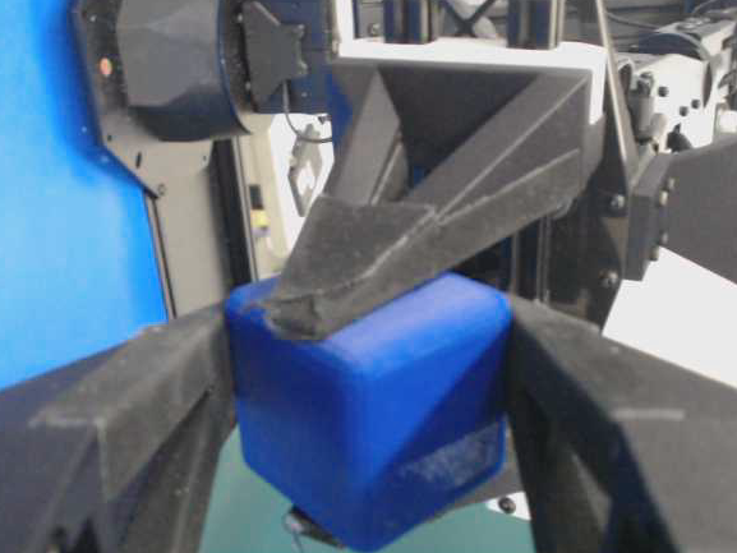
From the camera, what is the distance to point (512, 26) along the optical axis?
198 mm

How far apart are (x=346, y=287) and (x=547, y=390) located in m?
0.035

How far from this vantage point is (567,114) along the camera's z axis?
0.573 ft

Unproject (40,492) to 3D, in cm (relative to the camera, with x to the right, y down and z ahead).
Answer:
(-3.2, 2.1, 8.2)

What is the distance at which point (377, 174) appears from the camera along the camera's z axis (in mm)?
168

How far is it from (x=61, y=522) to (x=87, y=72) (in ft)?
1.540

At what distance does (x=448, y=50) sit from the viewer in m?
0.201

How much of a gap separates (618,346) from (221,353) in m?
0.067

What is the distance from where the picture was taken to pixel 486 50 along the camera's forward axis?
0.200 m

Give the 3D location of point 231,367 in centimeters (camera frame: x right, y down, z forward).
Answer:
(-2.5, 1.7, 15.4)

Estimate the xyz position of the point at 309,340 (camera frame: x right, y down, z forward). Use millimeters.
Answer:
(-9, 10, 132)

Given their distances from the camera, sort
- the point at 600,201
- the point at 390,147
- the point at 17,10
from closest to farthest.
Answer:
the point at 390,147 → the point at 600,201 → the point at 17,10

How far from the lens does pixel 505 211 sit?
0.538 feet

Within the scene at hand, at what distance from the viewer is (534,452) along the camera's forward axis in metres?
0.138

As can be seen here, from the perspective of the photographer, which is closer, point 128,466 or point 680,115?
point 128,466

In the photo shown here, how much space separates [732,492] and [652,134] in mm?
198

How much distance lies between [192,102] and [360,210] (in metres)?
0.425

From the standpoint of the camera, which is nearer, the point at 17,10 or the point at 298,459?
the point at 298,459

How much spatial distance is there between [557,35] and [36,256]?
386mm

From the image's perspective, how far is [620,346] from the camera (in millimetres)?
125

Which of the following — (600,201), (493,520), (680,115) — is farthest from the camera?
(493,520)

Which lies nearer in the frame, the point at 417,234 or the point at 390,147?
the point at 417,234

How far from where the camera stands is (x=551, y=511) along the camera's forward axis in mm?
130
